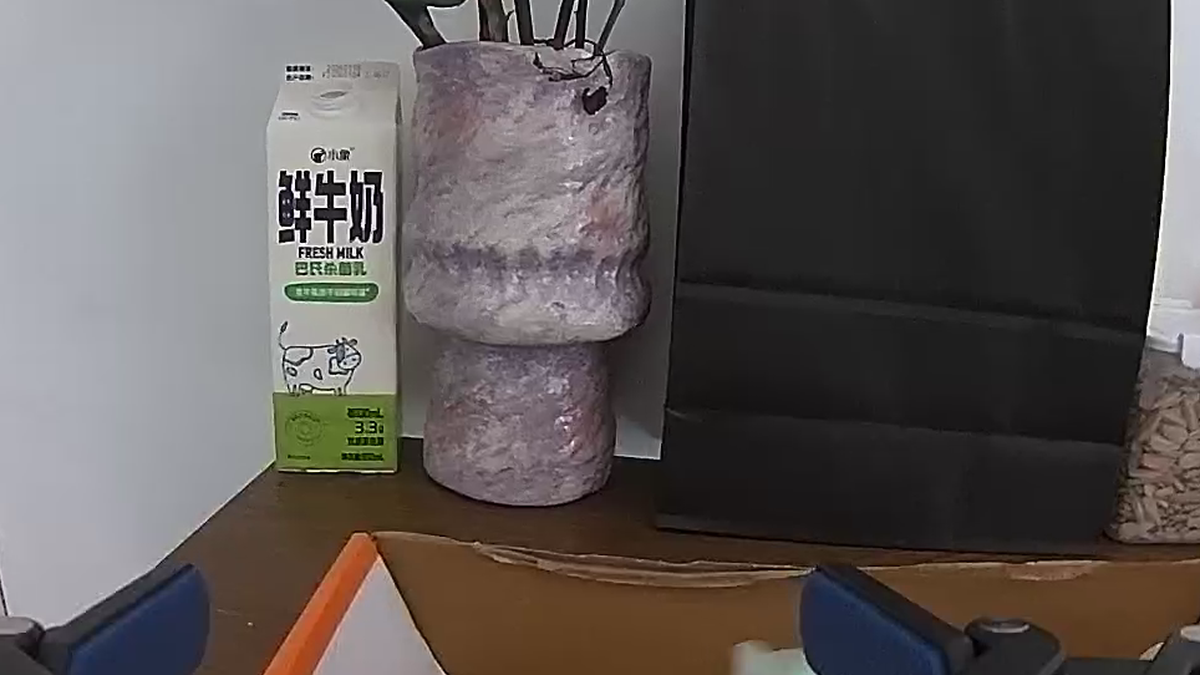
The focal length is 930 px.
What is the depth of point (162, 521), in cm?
68.9
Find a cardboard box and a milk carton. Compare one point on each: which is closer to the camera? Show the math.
Cardboard box: at (427, 639), depth ≈ 31.2 cm
Milk carton: at (330, 138), depth ≈ 48.9 cm
Compare the depths: 31.2 < 48.9
Closer to the camera: cardboard box
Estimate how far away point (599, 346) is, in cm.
49.8
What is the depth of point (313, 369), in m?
0.52
